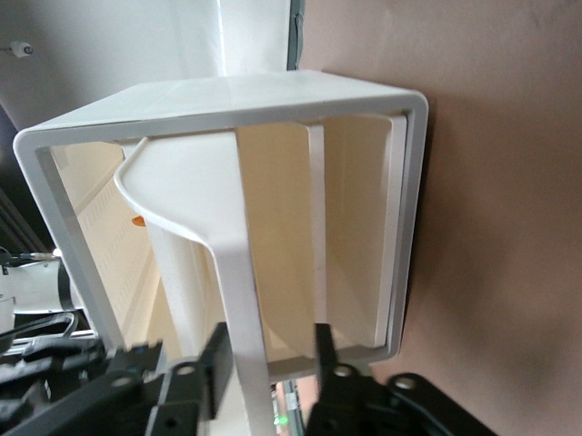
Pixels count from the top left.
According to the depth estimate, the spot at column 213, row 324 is 40.9 centimeters from the camera.
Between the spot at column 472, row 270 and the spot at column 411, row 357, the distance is 15.2 centimeters.
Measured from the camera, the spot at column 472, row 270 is 24.9 centimeters away.
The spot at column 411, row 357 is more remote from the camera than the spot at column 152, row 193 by 18.4 centimeters.
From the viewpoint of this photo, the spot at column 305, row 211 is 31.1 centimeters away.
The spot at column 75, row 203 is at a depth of 27.7 centimeters.
